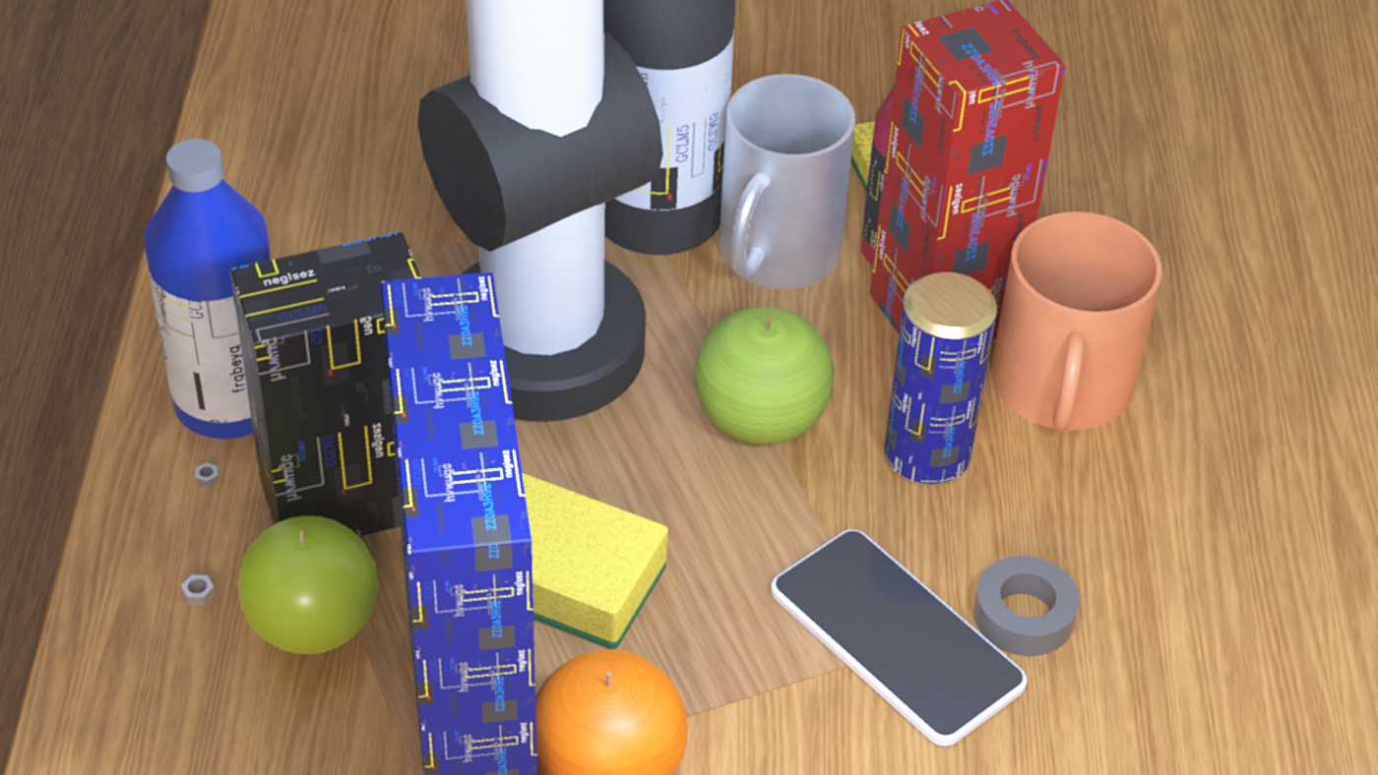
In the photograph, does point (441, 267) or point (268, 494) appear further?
point (441, 267)

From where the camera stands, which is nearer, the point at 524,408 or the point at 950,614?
the point at 950,614

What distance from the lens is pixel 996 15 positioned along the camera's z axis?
143.5 centimetres

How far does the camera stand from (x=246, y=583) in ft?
4.385

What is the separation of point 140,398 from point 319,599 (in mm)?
249

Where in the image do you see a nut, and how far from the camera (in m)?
[195,584], 1.399 m

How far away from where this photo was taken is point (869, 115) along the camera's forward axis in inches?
67.28

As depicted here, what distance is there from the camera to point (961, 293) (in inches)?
54.97

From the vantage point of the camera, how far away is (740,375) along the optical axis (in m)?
1.439

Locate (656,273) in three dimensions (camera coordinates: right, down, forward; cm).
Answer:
(-2.1, -7.4, 159.1)

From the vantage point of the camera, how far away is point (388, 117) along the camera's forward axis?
1691 mm

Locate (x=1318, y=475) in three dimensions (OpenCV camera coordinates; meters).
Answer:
(0.383, 0.054, 1.490)

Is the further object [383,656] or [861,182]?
[861,182]

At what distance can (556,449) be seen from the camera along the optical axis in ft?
4.864

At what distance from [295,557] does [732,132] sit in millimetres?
396

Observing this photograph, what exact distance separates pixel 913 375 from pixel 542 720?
12.06 inches

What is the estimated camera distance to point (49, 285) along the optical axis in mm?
2554

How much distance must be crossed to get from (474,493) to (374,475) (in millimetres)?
315
